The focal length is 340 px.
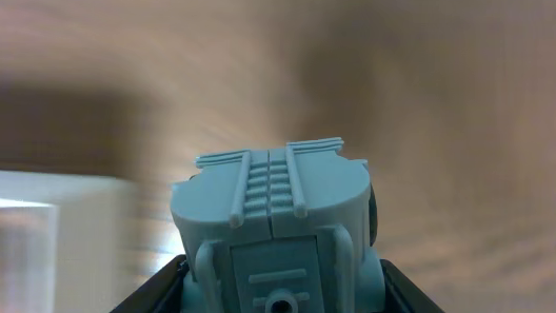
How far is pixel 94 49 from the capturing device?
0.252 metres

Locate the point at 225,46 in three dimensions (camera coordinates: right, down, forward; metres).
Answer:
(-0.038, -0.081, 0.254)

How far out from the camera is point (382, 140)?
0.258 m

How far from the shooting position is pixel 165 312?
0.230ft

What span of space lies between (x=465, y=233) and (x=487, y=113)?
94 millimetres

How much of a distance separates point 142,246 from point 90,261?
4.1 centimetres

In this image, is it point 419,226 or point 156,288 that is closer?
point 156,288

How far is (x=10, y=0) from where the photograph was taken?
0.249 metres

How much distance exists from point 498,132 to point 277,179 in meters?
0.243

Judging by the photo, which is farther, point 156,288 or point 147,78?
point 147,78

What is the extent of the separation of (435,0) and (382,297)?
252 millimetres

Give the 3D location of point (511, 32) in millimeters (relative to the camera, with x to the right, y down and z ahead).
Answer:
(178, -95, 257)

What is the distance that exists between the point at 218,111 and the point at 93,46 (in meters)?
0.103

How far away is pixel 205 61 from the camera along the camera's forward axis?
25.4 cm

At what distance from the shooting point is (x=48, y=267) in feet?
0.840

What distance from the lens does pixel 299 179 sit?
8.3 cm

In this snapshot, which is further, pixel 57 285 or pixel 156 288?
pixel 57 285

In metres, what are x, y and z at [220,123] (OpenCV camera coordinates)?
(-0.043, -0.024, 0.256)

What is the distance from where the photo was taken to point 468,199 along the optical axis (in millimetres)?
261

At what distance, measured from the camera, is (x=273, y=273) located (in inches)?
2.89
